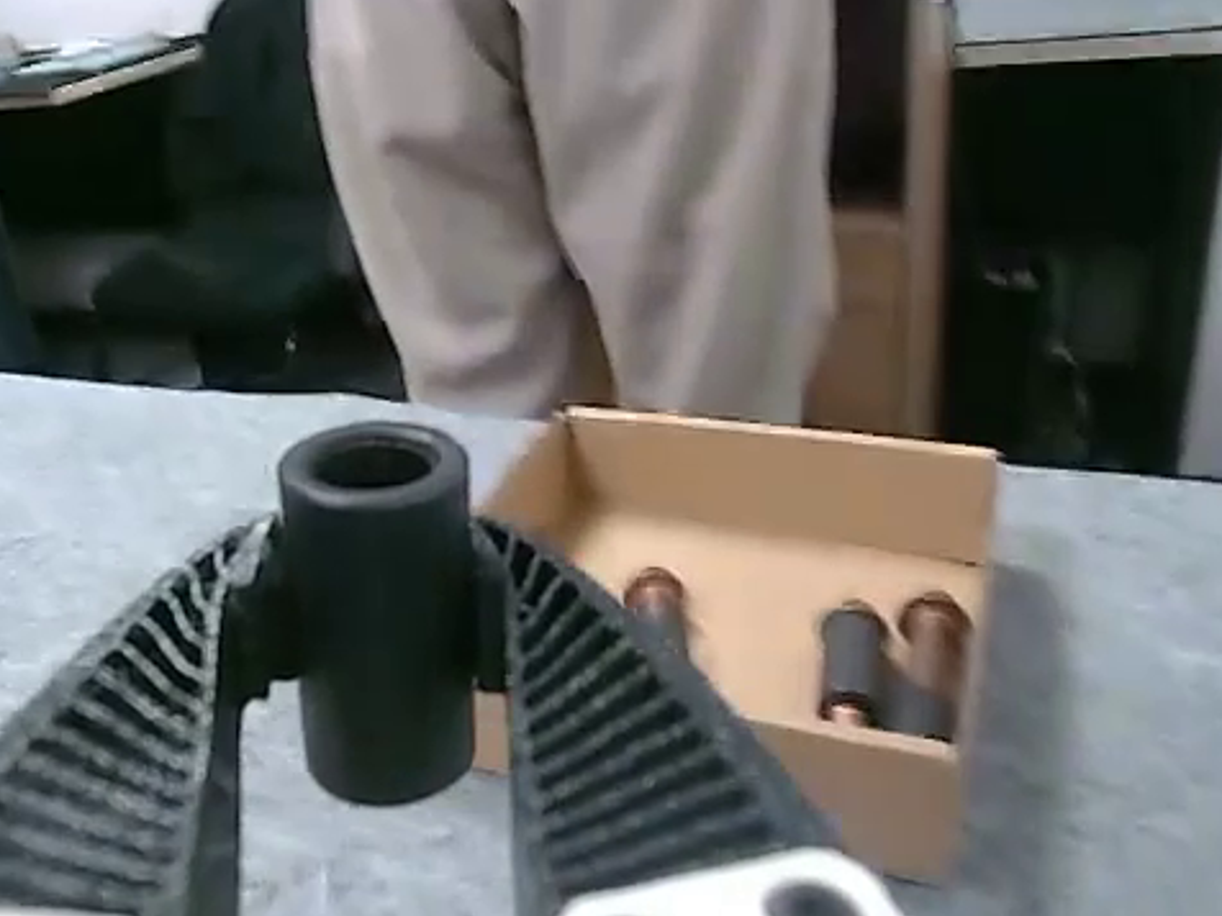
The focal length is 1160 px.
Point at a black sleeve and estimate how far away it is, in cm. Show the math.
Position in the image: (376, 614)
Endpoints: (368, 421), (401, 805)
Span in the image = sqrt((401 - 368)**2 + (805 - 421)**2) = 385 px
Real span ~ 4.4 cm
Depth = focal length * real span / span in the image = 1160 * 4.4 / 385 = 13.3 cm
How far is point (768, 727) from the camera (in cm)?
27.5
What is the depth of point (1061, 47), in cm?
112.2
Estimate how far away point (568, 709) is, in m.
0.103
